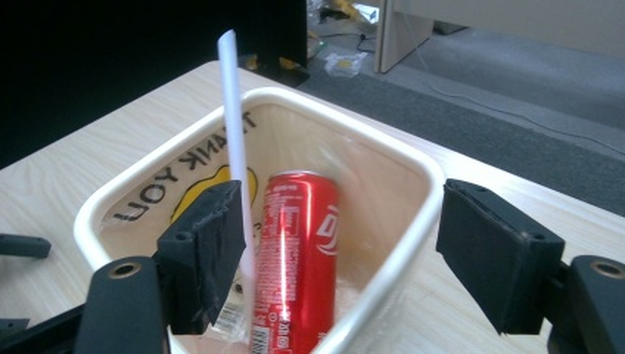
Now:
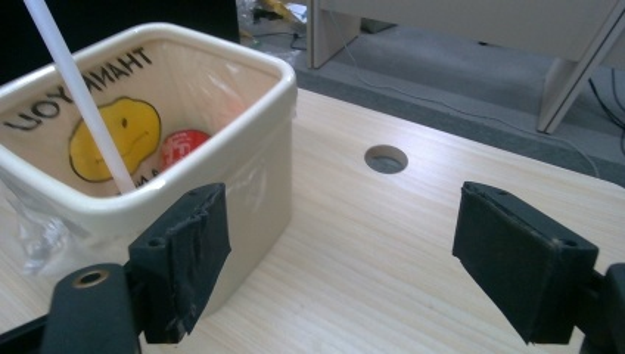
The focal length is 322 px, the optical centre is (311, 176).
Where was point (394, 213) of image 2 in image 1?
hidden
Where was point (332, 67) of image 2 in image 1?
[400, 71]
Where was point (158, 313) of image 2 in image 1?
on the gripper
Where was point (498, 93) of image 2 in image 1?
[596, 108]
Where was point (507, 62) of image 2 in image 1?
[609, 70]
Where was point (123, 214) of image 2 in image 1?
out of view
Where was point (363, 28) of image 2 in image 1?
[435, 30]
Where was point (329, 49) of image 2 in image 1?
[398, 52]
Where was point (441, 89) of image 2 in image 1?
[523, 100]
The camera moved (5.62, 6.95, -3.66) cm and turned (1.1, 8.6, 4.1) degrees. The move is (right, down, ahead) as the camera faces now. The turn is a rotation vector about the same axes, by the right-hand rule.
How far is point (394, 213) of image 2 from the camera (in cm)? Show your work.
Match in image 1: hidden, so can't triangulate
Estimated depth ≈ 31.7 cm
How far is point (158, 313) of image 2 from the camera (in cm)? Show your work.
Match in image 1: it moves with the camera, so can't triangulate
Estimated depth ≈ 6.6 cm
